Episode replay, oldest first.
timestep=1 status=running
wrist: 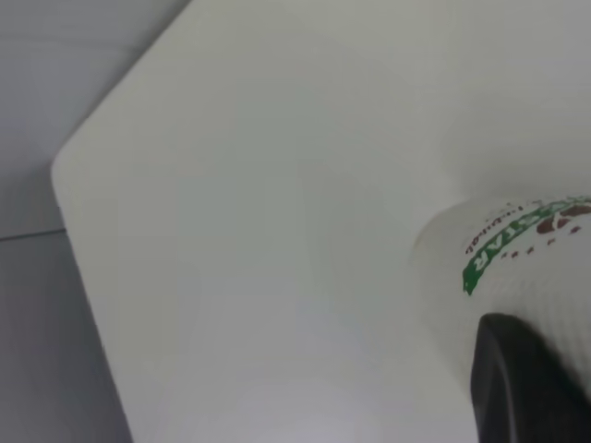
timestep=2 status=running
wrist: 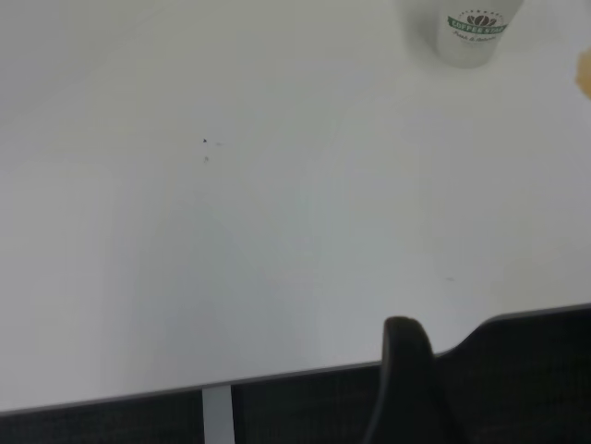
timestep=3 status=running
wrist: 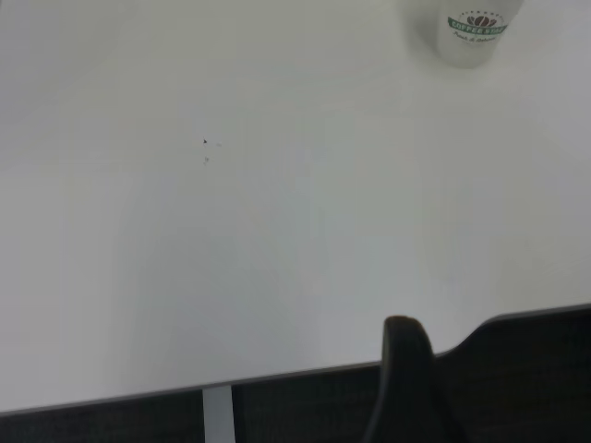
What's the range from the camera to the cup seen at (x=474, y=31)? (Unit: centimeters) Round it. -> 54 centimeters from the camera.
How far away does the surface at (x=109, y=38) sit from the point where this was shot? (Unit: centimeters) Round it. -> Estimated at 62 centimeters.
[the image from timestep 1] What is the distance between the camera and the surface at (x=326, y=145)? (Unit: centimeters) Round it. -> Looks like 37 centimeters.
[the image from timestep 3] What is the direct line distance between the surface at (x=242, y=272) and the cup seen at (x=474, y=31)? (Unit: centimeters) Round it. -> It comes to 32 centimeters.
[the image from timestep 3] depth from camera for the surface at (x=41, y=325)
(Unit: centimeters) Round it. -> The surface at (x=41, y=325) sits about 49 centimeters away.
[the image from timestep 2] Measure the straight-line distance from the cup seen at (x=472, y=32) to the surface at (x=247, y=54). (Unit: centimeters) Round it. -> That's roughly 23 centimeters.
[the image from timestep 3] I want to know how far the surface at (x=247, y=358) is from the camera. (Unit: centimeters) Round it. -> 47 centimeters or so.
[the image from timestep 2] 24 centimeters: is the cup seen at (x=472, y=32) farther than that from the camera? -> yes
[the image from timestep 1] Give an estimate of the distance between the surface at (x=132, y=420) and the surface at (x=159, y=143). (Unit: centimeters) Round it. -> Roughly 29 centimeters in a straight line.
